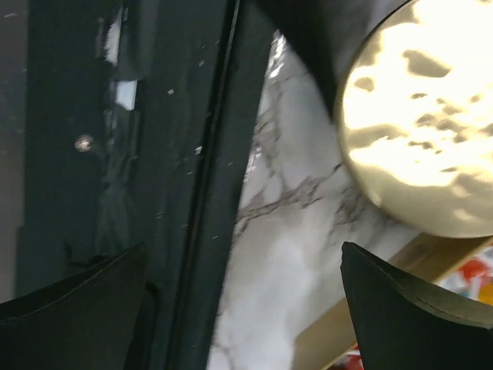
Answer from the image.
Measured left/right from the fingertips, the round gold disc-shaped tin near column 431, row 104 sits 6.2 centimetres to the right.
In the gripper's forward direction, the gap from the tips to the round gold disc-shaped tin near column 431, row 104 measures 1.2 centimetres.
